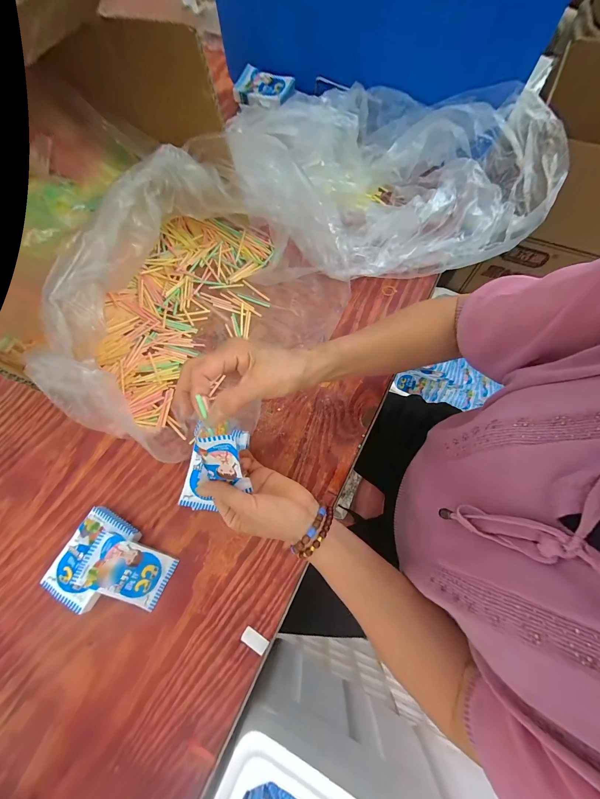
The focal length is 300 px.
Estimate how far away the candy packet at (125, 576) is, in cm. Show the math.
Edge pixels: (84, 556), (166, 586)
True size ≈ 11.1 cm
Size in the image = √((166 - 84)² + (586 - 556)²) = 87 px
Distance = focal length · true size / size in the image = 300 · 11.1 / 87 = 38.3 cm
